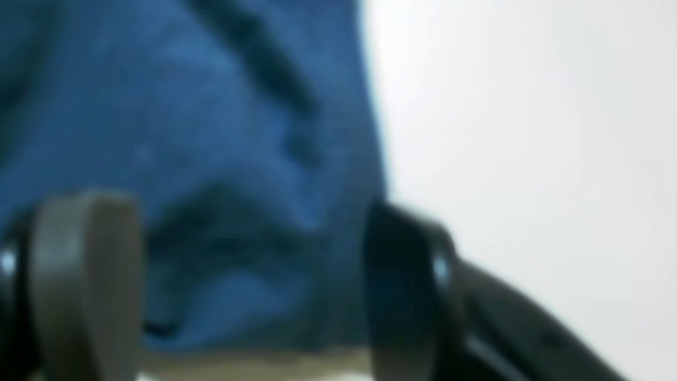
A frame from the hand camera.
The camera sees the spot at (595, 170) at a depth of 21.7cm.
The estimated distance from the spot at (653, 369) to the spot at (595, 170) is 6.2cm.
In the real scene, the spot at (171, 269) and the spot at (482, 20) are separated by 12.7cm, point to point.
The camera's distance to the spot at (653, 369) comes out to 20.1cm.
